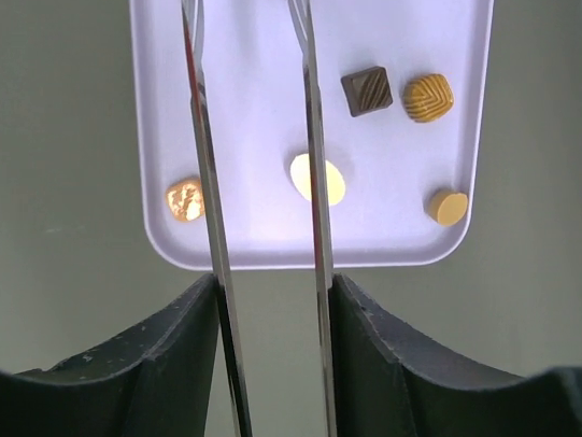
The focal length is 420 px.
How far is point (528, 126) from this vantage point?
0.977ft

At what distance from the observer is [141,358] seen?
73mm

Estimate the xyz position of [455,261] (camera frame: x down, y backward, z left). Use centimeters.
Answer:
(3.2, -31.4, -12.3)

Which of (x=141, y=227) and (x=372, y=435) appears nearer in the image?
(x=372, y=435)

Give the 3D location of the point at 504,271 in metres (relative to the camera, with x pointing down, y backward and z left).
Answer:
(0.041, -0.321, -0.163)

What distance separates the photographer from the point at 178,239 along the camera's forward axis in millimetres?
284

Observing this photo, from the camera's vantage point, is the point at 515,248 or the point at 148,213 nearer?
the point at 148,213

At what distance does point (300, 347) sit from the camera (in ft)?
1.040

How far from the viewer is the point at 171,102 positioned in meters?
0.266

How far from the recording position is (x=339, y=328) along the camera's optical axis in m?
0.121

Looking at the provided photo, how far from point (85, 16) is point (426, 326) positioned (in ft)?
1.038

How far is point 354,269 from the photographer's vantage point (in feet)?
1.009

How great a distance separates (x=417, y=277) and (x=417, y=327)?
42mm

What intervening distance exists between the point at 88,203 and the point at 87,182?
0.014 meters

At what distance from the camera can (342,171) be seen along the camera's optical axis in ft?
0.946

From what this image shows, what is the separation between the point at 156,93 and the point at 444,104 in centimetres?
18.2

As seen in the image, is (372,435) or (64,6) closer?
(372,435)

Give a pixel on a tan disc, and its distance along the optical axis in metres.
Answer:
[446, 206], 0.285 metres
